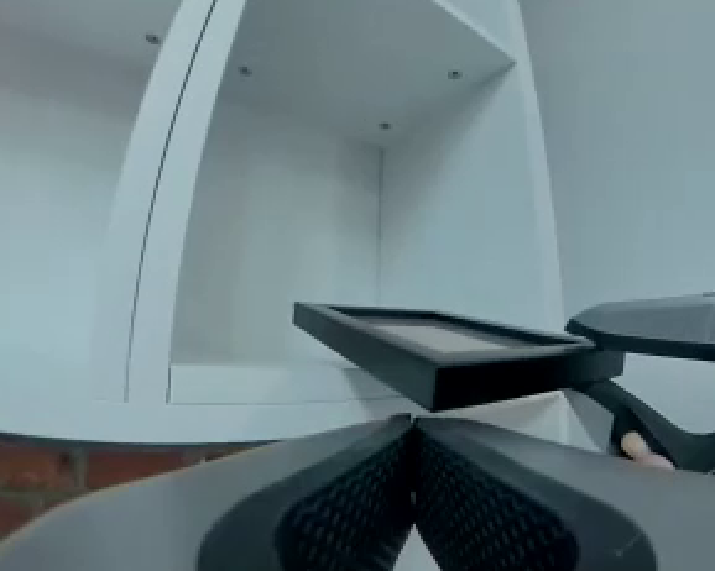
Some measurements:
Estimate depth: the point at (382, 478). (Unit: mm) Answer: 94mm
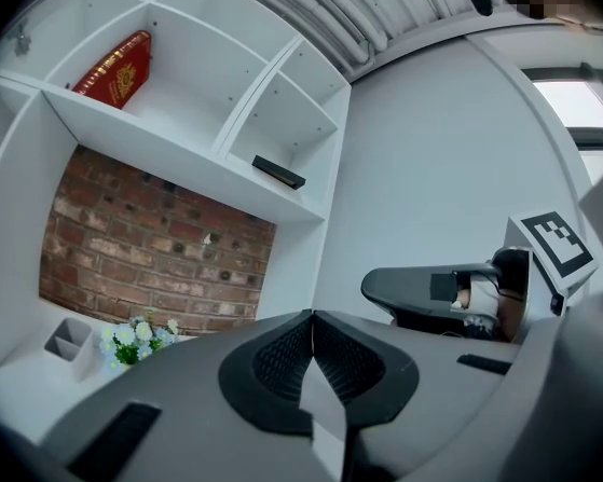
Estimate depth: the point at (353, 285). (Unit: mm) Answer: 663mm
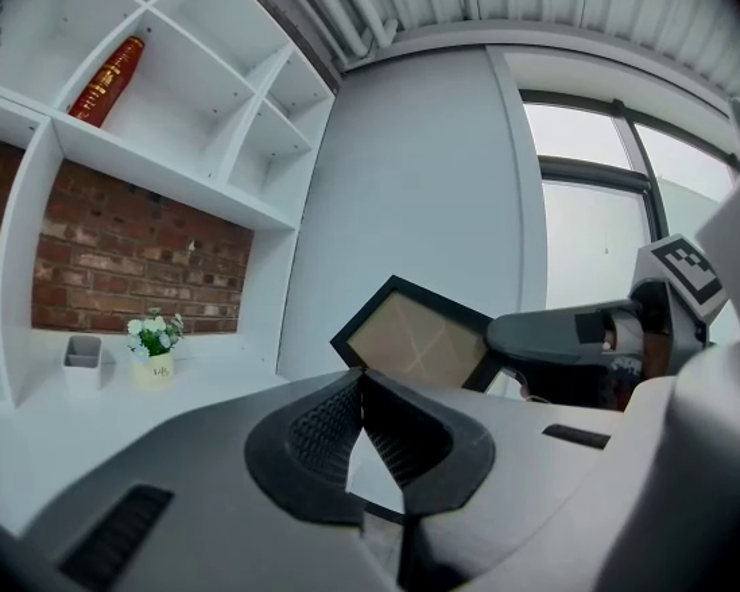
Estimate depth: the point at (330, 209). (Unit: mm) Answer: 994mm
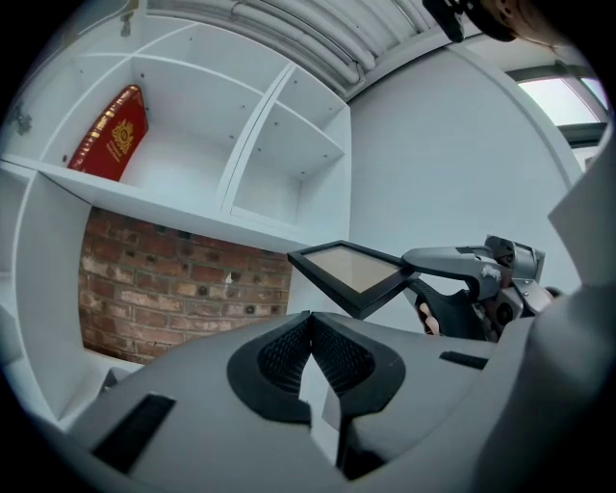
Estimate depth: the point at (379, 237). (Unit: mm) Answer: 633mm
